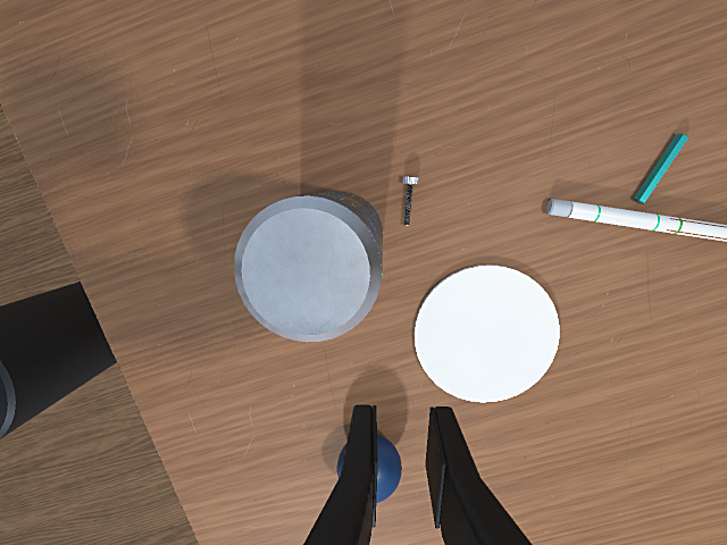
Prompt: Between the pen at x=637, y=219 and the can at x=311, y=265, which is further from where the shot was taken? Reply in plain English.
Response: I think the pen.

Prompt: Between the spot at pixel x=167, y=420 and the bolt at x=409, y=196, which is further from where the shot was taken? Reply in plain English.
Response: I think the spot at pixel x=167, y=420.

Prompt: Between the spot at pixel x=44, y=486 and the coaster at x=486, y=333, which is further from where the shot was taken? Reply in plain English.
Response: I think the spot at pixel x=44, y=486.

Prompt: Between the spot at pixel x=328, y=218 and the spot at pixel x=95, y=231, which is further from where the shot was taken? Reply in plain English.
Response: I think the spot at pixel x=95, y=231.

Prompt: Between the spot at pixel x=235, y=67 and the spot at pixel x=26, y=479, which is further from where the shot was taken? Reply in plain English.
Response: I think the spot at pixel x=26, y=479.

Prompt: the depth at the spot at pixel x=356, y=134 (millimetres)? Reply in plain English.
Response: Roughly 273 millimetres.

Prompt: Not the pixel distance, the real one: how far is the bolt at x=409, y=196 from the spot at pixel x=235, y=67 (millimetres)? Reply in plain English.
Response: That's roughly 132 millimetres.

